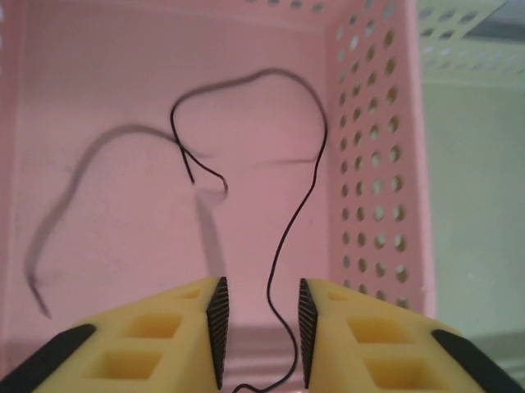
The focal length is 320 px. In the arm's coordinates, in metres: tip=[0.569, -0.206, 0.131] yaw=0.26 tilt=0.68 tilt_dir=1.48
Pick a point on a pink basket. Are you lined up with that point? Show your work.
Pink basket: pixel (92, 67)
Spot straight below the gripper: (218, 262)
Error right in the picture ≈ -0.079 m
Error up in the picture ≈ 0.114 m
Picture right, in the arm's axes = (cos(yaw), sin(yaw)) = (cos(0.26), sin(0.26)) = (0.966, 0.257)
Picture up, in the arm's axes = (-sin(yaw), cos(yaw)) = (-0.257, 0.966)
Move = error right × picture right + error up × picture up = -0.079 × (0.966, 0.257) + 0.114 × (-0.257, 0.966) = (-0.106, 0.090) m
Target = tip + move = (0.569, -0.206) + (-0.106, 0.090) = (0.463, -0.116) m
Distance to move = √((-0.106)² + 0.090²) = 0.139 m
Lined up (within 0.02 m)? 0.139 ≥ 0.02, so no
